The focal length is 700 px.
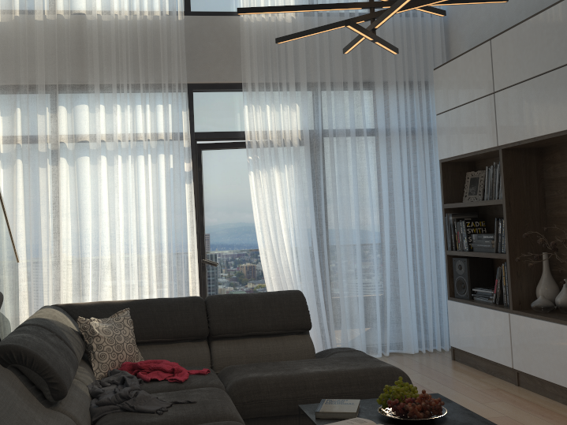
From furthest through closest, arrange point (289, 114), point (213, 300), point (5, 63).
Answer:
1. point (289, 114)
2. point (5, 63)
3. point (213, 300)

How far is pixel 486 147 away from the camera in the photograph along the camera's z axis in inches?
206

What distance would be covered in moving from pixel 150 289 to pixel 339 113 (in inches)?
88.8

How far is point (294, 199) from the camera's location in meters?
6.07

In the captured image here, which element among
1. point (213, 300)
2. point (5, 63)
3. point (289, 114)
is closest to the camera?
point (213, 300)

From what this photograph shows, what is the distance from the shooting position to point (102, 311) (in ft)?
13.9

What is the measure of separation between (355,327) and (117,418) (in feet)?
11.3

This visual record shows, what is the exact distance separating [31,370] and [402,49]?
4.75 m

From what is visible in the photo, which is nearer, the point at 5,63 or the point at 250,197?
the point at 5,63

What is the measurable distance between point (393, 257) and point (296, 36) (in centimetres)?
345

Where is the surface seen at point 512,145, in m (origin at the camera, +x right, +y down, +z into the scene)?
(1.59, -0.47, 4.92)

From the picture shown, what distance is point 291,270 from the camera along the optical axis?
599cm

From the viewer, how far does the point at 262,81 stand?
19.9ft

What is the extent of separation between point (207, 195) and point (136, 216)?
0.83 m

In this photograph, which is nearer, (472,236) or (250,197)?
(472,236)

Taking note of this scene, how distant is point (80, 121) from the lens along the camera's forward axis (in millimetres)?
5890

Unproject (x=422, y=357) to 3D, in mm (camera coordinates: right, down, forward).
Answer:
(1198, 1253, 6200)

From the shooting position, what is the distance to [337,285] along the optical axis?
6.23m

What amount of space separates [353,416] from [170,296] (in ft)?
10.0

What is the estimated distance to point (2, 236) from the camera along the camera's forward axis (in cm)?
378

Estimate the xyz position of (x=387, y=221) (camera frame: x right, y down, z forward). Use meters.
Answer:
(0.93, 0.07, 6.30)

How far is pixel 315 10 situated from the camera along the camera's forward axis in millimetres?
3078
